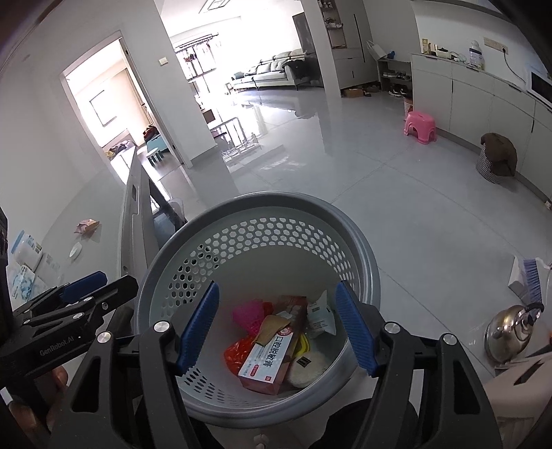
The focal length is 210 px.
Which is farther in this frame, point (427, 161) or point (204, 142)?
point (204, 142)

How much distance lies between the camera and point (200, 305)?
0.090 metres

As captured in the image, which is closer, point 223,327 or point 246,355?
point 246,355

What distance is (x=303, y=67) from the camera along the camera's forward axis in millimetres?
3269

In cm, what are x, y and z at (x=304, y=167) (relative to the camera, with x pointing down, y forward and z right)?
(-54.0, 161.2, 21.5)

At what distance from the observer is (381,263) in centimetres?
92.6

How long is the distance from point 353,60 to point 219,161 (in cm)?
276.0

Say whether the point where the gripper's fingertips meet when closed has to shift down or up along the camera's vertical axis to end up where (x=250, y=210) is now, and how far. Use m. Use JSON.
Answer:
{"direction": "up", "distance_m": 0.071}

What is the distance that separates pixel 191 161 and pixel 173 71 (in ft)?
3.674

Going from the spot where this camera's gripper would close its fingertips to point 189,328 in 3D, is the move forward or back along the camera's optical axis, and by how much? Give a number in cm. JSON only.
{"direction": "back", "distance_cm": 5.4}

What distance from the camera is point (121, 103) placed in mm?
3594

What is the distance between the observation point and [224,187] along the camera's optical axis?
173.9cm

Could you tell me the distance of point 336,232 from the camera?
217mm

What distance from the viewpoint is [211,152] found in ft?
7.850

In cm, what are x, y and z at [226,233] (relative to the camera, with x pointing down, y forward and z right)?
(-0.3, 30.5, -7.4)

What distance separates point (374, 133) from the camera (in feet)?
5.700

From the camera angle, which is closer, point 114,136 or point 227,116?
point 227,116

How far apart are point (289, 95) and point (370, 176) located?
311.8 cm

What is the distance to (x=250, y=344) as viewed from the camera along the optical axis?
1.048 feet

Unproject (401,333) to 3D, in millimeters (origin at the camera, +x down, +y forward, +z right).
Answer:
(38, 66, 48)

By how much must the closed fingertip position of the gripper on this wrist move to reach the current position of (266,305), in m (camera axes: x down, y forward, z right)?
(0.092, 0.250, -0.020)

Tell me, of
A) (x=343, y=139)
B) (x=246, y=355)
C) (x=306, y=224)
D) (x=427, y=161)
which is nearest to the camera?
(x=306, y=224)

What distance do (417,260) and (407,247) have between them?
0.089m

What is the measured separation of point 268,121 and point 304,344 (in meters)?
2.865

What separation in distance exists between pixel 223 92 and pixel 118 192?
6550 mm

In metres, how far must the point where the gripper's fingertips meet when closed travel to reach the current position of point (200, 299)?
0.052

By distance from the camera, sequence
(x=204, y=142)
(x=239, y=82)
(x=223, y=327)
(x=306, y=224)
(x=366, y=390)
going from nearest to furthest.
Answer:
1. (x=306, y=224)
2. (x=223, y=327)
3. (x=366, y=390)
4. (x=204, y=142)
5. (x=239, y=82)
